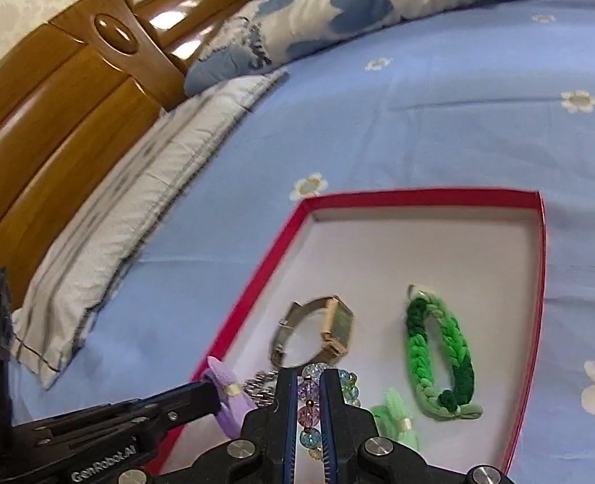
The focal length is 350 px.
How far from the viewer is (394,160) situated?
0.342 meters

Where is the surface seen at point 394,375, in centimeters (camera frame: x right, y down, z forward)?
(5.9, 7.9, 19.6)

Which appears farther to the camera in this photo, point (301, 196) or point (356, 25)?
point (356, 25)

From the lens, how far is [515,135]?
0.915ft

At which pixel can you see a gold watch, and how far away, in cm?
(325, 329), 21.7 cm

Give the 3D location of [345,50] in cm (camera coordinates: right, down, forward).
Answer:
(9.9, -41.3, 67.8)

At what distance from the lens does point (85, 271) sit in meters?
0.475

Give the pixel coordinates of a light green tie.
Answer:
(397, 419)

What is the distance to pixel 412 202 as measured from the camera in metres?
0.274

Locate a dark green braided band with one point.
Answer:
[440, 353]

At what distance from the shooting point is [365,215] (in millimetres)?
305

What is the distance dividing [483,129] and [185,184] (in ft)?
1.515

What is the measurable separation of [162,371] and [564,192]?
38.1 cm

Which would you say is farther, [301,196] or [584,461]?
[301,196]

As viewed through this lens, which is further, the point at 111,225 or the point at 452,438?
the point at 111,225

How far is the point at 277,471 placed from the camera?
0.216 feet

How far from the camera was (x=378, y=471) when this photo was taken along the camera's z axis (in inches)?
2.53

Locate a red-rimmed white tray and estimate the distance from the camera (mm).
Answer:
[411, 195], 271 mm

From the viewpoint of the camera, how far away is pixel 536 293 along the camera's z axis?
0.180 meters

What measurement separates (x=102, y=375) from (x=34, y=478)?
0.308 meters

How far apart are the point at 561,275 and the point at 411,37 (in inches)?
22.27

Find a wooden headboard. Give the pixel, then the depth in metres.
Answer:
[27,122], 0.680 metres

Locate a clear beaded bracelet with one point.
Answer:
(313, 410)
